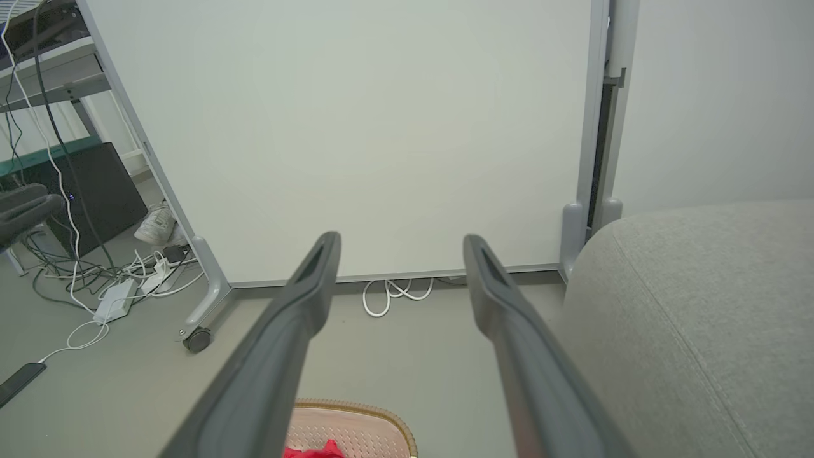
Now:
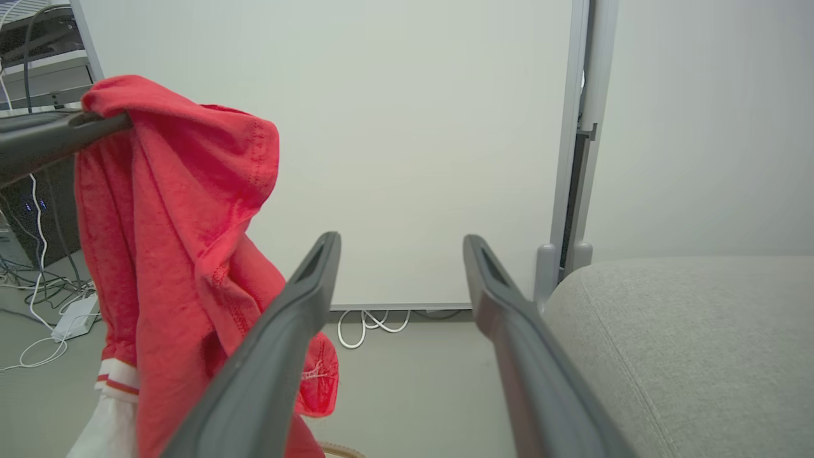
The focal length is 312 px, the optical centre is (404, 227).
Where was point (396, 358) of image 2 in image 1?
[421, 325]
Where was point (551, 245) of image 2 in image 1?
[577, 204]
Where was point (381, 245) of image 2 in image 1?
[400, 214]
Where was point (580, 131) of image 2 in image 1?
[607, 79]
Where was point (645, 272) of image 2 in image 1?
[683, 221]
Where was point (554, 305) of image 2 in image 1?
[584, 261]
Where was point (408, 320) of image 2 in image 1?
[432, 288]
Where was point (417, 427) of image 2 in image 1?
[446, 390]
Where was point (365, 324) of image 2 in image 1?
[389, 293]
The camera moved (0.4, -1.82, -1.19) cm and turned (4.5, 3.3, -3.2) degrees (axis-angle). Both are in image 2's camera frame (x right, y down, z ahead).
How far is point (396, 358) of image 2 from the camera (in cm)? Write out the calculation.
Same point in image 1: (421, 325)
Lens distortion: small
Corrected for the turn = (421, 325) rotated by (-4.5, -3.3, 3.2) degrees = (397, 353)
Disparity in y = 353 - 358 = -5 px, too small to triangulate
Depth ≈ 75.6 cm
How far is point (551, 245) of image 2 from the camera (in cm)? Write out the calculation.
Same point in image 1: (577, 204)
Lens distortion: small
Corrected for the turn = (577, 204) rotated by (-4.5, -3.3, 3.2) degrees = (554, 238)
Disparity in y = 238 - 245 = -7 px, too small to triangulate
Depth ≈ 70.9 cm
